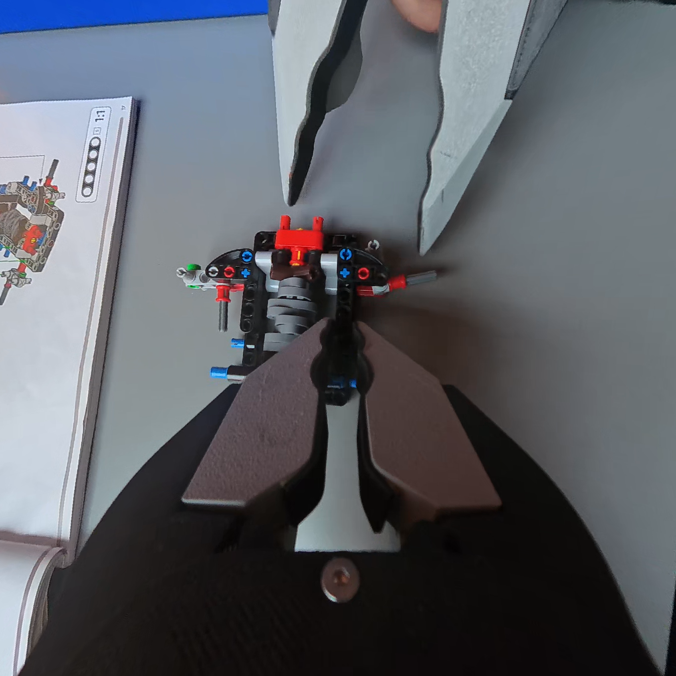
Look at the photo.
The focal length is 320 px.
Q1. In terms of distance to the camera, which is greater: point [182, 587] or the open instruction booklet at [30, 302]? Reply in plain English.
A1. As for point [182, 587] and the open instruction booklet at [30, 302], the farther away is the open instruction booklet at [30, 302].

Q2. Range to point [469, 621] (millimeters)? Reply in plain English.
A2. Point [469, 621] appears at a camera distance of 43 mm.

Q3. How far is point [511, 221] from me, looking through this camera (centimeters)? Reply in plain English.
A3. The distance between the lens and point [511, 221] is 16.9 cm.

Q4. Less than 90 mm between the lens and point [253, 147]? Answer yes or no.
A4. No

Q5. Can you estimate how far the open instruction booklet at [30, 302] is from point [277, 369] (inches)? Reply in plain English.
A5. distance from point [277, 369] to the open instruction booklet at [30, 302] is roughly 7.4 in

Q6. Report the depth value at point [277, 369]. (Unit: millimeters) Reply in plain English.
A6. Point [277, 369] lies at roughly 102 mm from the camera.

